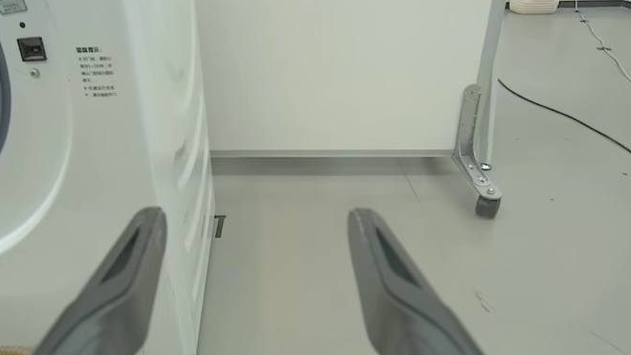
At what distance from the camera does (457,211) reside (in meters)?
1.019

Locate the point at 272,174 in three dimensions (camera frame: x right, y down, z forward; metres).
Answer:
(-0.104, -0.006, 1.109)

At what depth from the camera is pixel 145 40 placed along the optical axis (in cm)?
39.5

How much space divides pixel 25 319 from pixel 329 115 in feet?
2.367

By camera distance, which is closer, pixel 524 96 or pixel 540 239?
pixel 540 239

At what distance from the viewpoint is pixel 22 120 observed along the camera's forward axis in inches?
15.49

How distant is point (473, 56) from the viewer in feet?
3.284

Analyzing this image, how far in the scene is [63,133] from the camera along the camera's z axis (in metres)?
0.402

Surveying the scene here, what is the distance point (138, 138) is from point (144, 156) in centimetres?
1.8

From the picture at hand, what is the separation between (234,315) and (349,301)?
18.2 centimetres

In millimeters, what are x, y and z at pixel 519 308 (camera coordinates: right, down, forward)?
(310, 202, 774)

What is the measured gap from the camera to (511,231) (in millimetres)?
965

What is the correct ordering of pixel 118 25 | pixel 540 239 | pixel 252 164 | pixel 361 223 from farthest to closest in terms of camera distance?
pixel 252 164
pixel 540 239
pixel 118 25
pixel 361 223

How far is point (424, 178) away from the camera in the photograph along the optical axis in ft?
3.716

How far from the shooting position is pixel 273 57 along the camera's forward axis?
0.953m

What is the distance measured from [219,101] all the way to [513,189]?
2.217 ft

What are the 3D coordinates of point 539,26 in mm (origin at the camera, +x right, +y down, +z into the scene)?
(1126, -773, 2572)

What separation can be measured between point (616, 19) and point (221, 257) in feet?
8.941

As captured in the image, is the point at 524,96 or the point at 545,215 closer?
the point at 545,215

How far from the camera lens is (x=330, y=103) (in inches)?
40.25

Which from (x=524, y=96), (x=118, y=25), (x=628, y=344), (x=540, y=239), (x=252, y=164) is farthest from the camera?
(x=524, y=96)

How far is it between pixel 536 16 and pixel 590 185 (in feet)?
6.302

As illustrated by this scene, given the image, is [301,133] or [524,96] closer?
[301,133]
